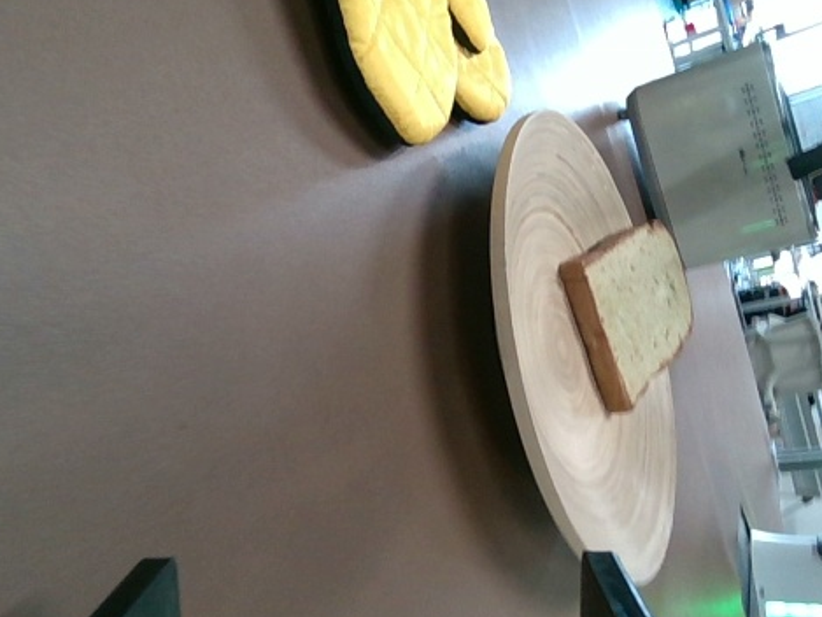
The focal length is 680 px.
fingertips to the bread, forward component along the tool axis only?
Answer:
0.34 metres.
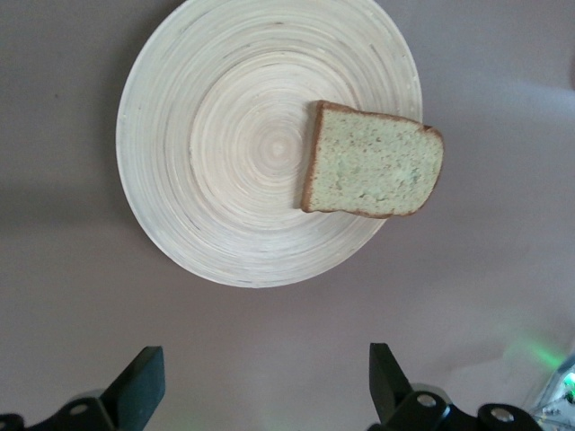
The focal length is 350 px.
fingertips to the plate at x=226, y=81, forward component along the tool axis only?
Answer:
0.16 metres.
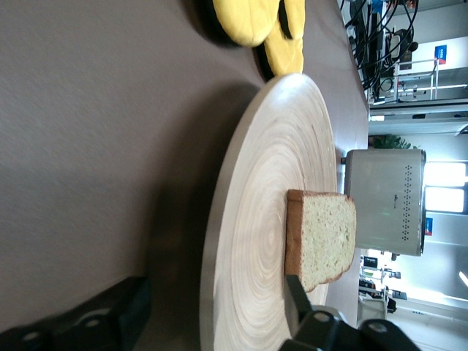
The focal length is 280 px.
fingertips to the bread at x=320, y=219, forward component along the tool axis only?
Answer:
0.16 metres.
